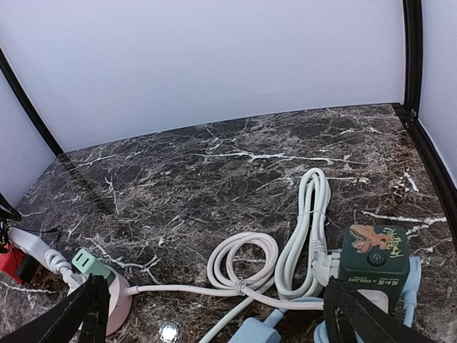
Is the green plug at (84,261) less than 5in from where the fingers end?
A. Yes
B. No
B
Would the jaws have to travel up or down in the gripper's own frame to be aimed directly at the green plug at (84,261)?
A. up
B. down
B
